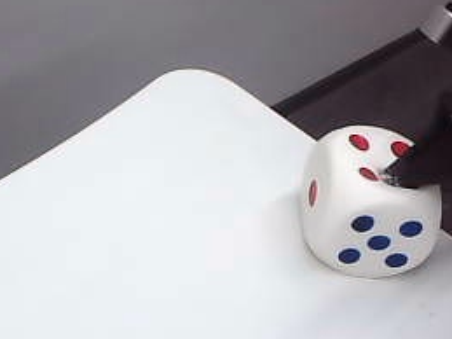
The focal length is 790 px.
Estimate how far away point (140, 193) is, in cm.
62.1
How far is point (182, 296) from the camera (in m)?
0.552
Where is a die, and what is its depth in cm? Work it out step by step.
Position in the image: (369, 226)
Endpoints: (369, 126), (369, 276)
Span in pixels = 276 - 126 = 150 px
Actual span ≈ 11.1 cm
Depth = focal length * actual span / span in pixels = 790 * 11.1 / 150 = 58.5 cm
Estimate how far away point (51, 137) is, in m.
1.218
